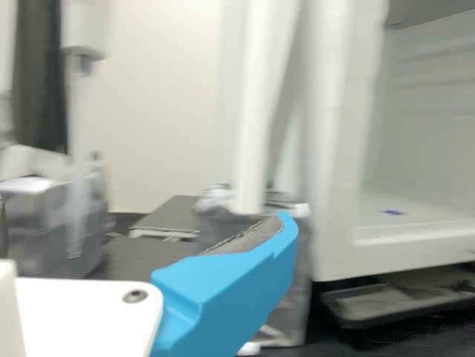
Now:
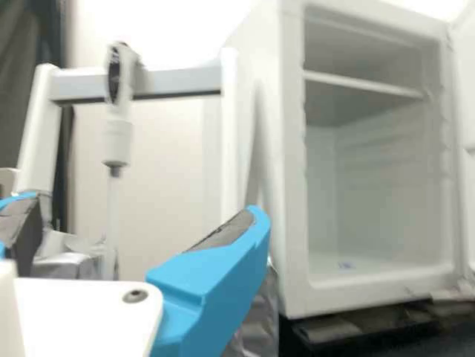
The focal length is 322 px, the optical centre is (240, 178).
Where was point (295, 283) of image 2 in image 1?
[336, 241]
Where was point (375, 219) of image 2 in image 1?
[433, 156]
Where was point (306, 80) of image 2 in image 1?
out of view
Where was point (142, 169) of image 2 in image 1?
[147, 81]
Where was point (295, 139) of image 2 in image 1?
[364, 27]
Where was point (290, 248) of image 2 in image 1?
[335, 193]
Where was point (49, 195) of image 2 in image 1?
[7, 96]
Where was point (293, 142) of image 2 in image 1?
[360, 32]
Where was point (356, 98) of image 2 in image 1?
out of view
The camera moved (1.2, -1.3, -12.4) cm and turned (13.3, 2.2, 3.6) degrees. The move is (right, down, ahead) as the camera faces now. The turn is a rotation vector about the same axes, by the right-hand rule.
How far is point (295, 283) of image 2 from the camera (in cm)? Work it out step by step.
Same point in image 1: (336, 241)
Lens distortion: small
Corrected for the turn = (336, 241) rotated by (-13.3, -2.2, -3.6) degrees = (336, 316)
Parallax in x = 336 - 295 = 41 px
Pixels from centre = 336 - 240 = 96 px
Depth = (focal length * move right - pixels from centre * move ahead) / parallax = (322 * 1.2 - 96 * (-12.4)) / 41 = (386.4 - (-1190.4)) / 41 = 1576.8 / 41 = 38.5 cm
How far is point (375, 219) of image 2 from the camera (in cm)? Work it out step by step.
Same point in image 1: (433, 156)
Lens distortion: small
Corrected for the turn = (433, 156) rotated by (-13.3, -2.2, -3.6) degrees = (418, 219)
Parallax in x = 418 - 375 = 43 px
Pixels from centre = 418 - 240 = 178 px
Depth = (focal length * move right - pixels from centre * move ahead) / parallax = (322 * 1.2 - 178 * (-12.4)) / 43 = (386.4 - (-2207.2)) / 43 = 2593.6 / 43 = 60.3 cm
